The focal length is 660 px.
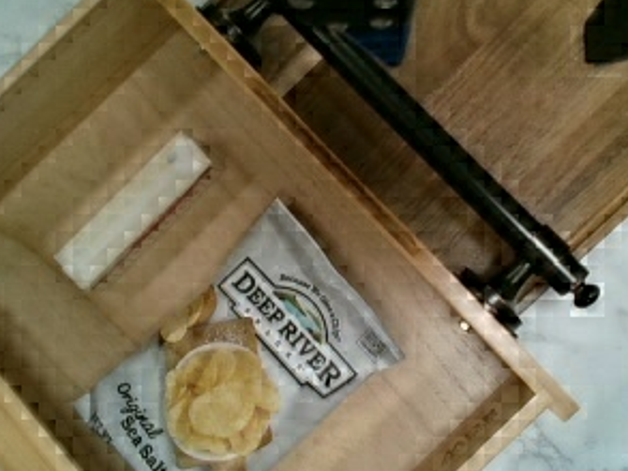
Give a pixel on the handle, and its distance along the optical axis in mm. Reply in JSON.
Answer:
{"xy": [438, 153], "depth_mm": 373}

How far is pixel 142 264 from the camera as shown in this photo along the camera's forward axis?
457 millimetres

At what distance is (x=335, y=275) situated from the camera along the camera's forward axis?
417 millimetres

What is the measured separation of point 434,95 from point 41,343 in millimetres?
313

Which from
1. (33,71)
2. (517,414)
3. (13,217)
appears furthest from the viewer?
(13,217)

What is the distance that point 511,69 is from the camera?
1.436 ft

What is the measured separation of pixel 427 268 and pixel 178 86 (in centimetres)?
22.7

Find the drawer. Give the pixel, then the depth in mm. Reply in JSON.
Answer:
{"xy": [39, 253], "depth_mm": 469}

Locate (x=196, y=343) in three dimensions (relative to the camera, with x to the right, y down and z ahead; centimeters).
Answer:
(-7.1, 6.6, 41.1)

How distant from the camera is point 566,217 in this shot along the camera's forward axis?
1.397 ft

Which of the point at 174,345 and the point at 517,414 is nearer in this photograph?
the point at 517,414

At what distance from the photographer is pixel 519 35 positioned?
43.8cm

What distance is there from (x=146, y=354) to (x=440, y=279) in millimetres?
192

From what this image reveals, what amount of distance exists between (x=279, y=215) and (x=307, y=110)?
0.266ft

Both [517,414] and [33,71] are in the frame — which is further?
[33,71]

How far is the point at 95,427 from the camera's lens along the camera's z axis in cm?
42.0

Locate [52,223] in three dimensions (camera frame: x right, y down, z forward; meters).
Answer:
(-0.178, -0.008, 0.470)

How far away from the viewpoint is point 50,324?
463 millimetres

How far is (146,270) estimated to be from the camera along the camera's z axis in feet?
1.498
